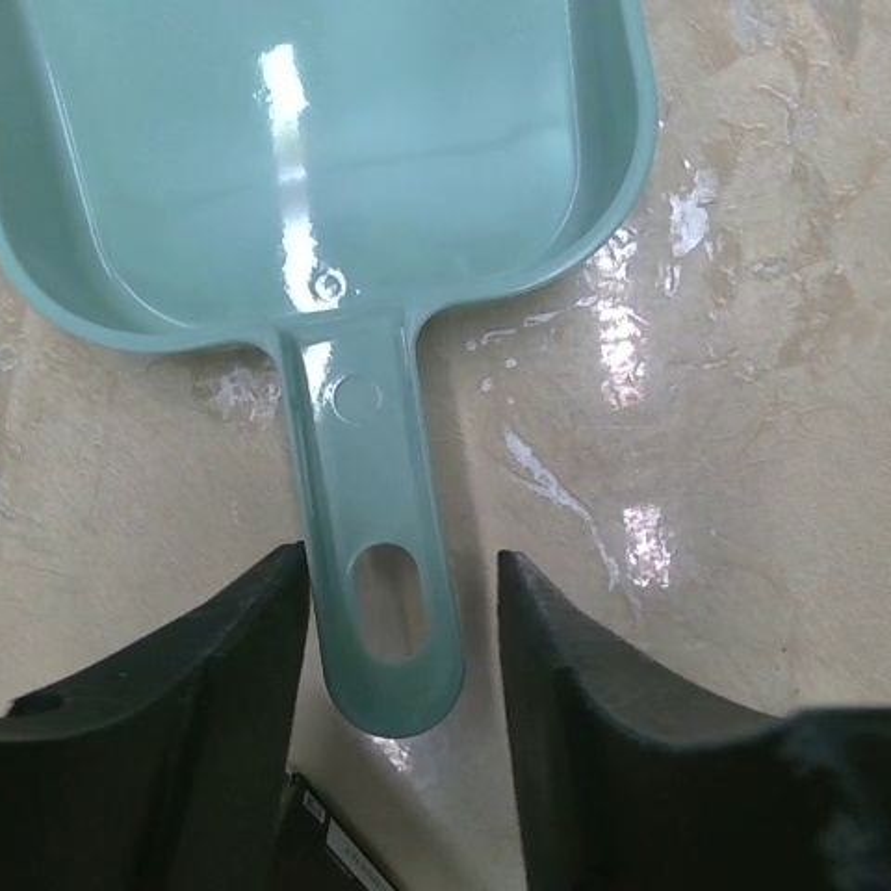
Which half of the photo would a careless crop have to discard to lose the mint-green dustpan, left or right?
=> Left.
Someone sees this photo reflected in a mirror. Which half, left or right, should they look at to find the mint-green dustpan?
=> Right.
